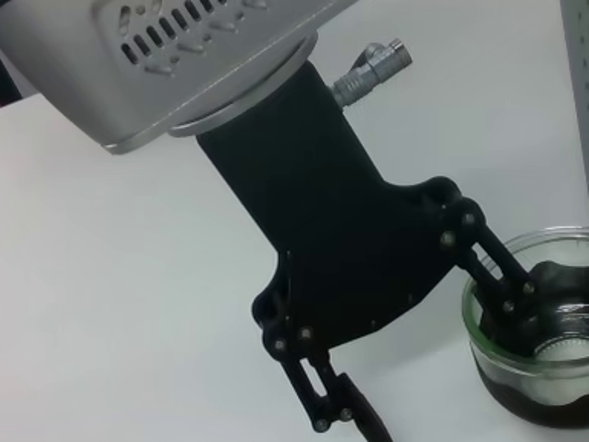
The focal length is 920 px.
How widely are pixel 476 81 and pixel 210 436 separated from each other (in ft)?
0.904

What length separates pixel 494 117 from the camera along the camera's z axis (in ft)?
1.726

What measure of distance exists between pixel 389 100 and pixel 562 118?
113 millimetres

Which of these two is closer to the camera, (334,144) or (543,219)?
(334,144)

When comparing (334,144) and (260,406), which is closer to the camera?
(334,144)

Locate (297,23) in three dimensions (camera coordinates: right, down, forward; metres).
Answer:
(0.001, -0.048, 0.232)

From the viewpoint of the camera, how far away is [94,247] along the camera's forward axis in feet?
1.814

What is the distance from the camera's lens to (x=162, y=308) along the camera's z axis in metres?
0.490

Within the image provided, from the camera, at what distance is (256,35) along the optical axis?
0.231 meters

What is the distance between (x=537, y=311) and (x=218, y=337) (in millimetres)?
161

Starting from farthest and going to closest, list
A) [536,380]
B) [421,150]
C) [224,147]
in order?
[421,150] → [536,380] → [224,147]

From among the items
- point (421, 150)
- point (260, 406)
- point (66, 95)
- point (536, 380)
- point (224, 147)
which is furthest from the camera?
point (421, 150)

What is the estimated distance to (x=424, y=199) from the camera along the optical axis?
299 mm

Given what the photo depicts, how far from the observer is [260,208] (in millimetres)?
282

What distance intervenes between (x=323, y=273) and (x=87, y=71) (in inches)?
4.19

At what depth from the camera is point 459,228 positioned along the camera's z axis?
30.4cm

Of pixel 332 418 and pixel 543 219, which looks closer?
pixel 332 418

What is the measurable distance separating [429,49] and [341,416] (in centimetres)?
31.8

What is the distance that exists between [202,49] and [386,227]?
9.3 centimetres

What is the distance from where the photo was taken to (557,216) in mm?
447

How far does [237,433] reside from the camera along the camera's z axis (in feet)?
1.334

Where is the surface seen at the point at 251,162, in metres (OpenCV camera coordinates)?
(-0.012, -0.017, 0.271)

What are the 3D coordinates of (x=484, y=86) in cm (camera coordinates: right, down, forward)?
(11.3, -8.0, 55.2)
